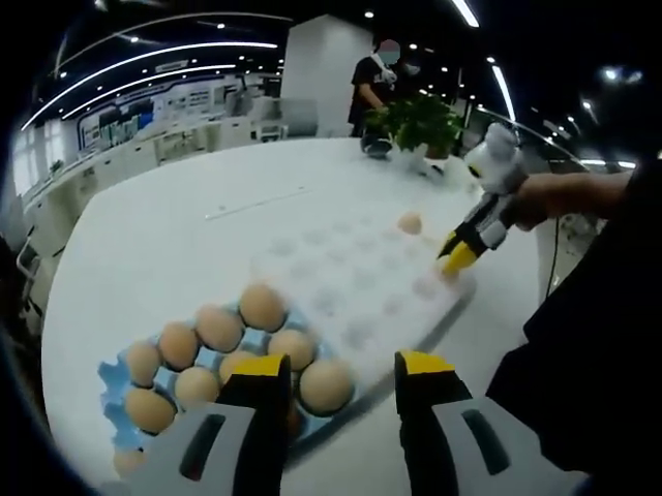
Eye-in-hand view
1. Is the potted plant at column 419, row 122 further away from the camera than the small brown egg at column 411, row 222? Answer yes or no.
yes
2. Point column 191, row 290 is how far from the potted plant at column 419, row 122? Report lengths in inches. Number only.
31.8
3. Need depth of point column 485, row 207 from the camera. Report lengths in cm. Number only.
25.4
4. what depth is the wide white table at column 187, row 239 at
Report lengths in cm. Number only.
31.9
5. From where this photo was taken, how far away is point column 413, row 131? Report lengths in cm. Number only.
65.9
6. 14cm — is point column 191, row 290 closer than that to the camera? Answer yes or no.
no
